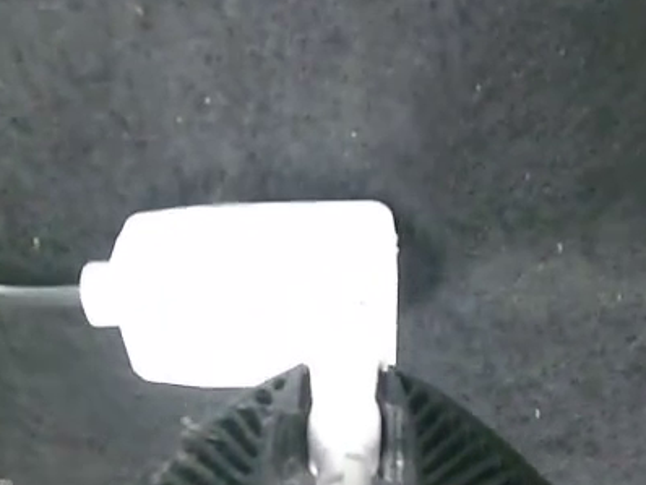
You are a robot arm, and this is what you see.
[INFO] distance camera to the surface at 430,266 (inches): 5.6
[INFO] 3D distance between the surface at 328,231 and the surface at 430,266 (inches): 1.0
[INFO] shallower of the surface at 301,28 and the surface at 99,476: surface at 301,28
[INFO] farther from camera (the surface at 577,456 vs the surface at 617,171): surface at 577,456
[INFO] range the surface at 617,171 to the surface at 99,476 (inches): 5.6
